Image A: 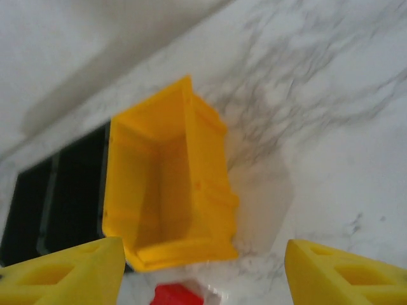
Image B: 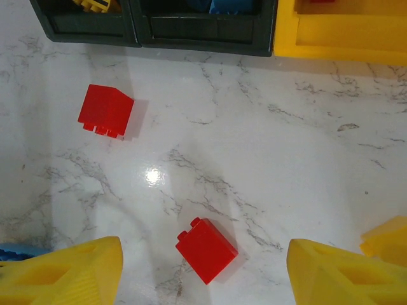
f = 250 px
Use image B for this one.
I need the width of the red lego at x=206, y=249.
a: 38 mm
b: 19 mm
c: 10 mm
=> a: 38 mm
